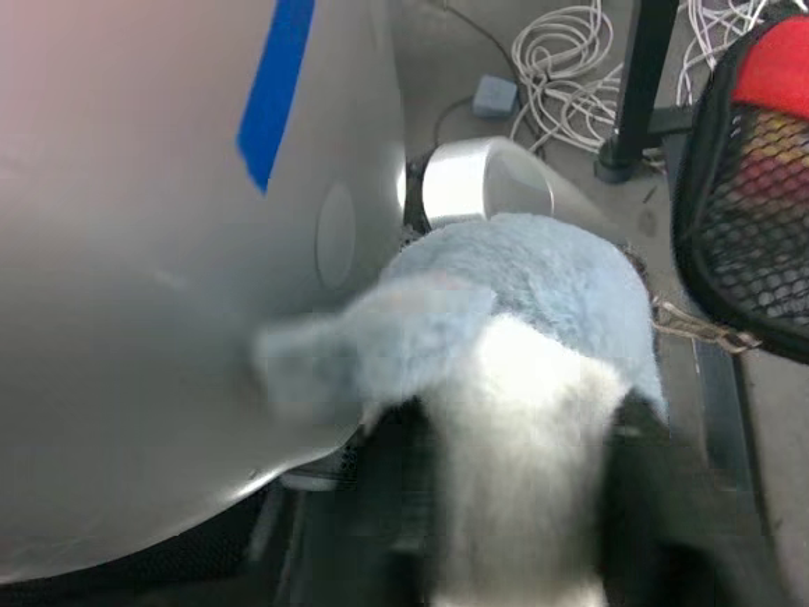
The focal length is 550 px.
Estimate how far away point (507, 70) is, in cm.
106.5
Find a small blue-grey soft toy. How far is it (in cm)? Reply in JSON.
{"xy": [509, 321], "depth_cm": 7.3}
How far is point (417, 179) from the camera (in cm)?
33.4
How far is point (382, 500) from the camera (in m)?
0.07
